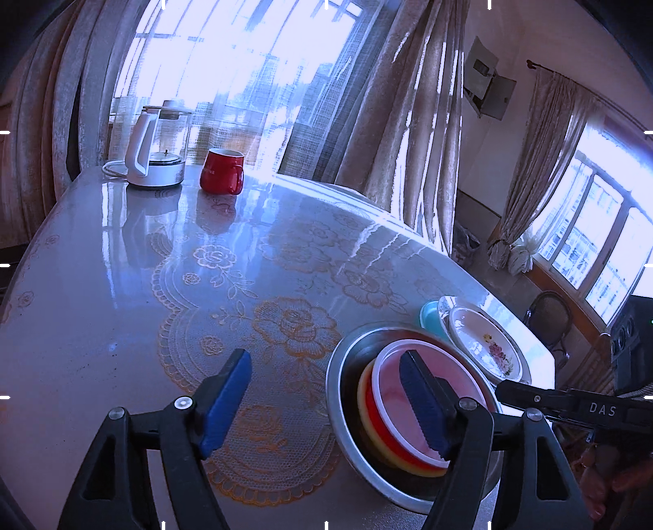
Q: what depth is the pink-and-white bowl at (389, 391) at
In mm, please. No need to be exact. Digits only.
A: 182
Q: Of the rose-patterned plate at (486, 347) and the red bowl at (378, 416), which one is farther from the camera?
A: rose-patterned plate
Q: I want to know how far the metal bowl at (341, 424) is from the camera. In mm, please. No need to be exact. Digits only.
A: 126
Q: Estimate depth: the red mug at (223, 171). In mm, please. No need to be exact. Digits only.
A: 427
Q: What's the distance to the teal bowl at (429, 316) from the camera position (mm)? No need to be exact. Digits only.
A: 342
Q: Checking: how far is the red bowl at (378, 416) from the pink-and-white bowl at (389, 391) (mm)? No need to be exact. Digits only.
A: 52
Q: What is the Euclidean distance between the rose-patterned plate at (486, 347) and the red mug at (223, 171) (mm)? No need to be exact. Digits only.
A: 566
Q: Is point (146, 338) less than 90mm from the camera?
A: no
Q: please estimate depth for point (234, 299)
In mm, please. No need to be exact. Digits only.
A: 253
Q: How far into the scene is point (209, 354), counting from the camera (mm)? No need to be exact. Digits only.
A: 188
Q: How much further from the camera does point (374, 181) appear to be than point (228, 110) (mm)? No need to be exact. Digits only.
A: 345
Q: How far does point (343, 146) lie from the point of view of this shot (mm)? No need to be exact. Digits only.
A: 1031
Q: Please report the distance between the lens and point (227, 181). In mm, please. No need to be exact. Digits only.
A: 441
